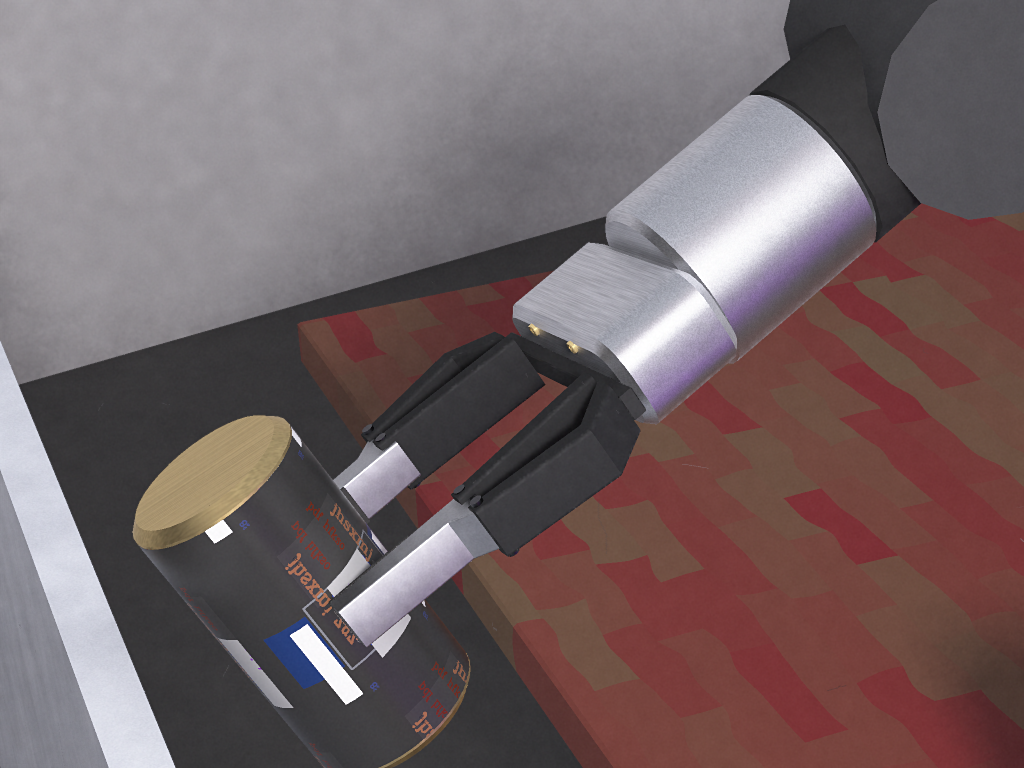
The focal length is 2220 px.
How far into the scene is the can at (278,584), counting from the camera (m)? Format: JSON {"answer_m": 0.75}
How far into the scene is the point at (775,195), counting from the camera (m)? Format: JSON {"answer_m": 0.79}
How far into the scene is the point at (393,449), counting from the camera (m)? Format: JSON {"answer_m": 0.83}
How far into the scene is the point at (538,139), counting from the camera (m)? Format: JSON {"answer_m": 3.66}
